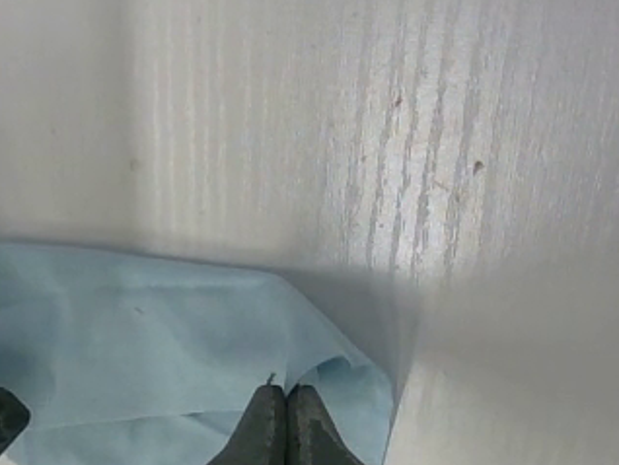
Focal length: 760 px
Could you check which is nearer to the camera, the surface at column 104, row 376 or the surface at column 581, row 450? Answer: The surface at column 581, row 450
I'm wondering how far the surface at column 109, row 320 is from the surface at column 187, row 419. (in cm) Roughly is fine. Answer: 3 cm
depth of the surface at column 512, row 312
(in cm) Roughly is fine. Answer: 15 cm
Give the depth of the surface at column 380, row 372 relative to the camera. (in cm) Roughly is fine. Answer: 17 cm
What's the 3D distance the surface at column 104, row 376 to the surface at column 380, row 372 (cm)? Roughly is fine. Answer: 8 cm
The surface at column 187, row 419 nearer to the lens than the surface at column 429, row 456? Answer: Nope
